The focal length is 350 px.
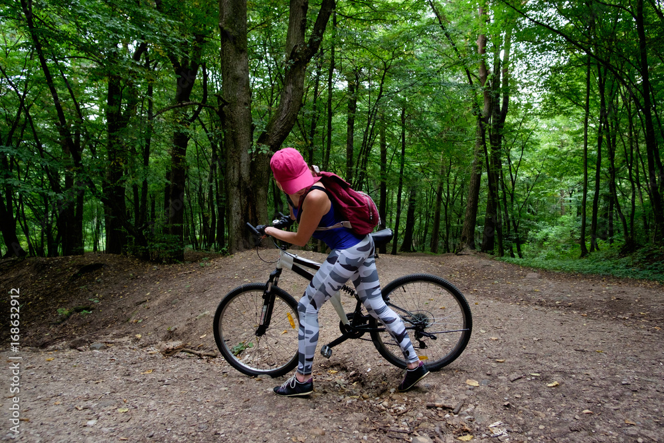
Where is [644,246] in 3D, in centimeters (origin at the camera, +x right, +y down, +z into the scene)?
(841, 66, 946)

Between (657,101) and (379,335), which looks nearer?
(379,335)

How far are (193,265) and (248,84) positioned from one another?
14.0 ft

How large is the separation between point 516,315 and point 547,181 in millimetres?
16474

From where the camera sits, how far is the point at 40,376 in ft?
11.3

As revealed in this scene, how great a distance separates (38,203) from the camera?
15.7m

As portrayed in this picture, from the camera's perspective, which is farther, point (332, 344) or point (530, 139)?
point (530, 139)

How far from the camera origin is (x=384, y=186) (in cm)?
1638

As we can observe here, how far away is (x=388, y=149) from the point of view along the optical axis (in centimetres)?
1866

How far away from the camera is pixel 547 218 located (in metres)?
23.1

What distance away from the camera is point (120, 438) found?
222 cm

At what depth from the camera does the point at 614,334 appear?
3.90 metres

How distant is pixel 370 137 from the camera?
13664 mm

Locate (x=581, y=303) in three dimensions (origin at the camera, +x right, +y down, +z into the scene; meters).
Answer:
(4.07, 1.35, 5.74)

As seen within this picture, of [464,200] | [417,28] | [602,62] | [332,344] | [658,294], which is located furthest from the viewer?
[464,200]

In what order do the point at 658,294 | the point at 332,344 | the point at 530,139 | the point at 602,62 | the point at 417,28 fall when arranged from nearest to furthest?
the point at 332,344, the point at 658,294, the point at 602,62, the point at 417,28, the point at 530,139

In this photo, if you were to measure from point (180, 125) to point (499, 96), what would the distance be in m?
10.6

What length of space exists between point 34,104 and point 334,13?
32.0ft

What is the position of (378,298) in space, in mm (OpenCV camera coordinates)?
(361, 593, 2707)

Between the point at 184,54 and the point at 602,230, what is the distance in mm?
20000

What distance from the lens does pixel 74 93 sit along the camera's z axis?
9.48m

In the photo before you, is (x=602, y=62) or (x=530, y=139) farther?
(x=530, y=139)

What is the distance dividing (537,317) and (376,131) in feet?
35.8
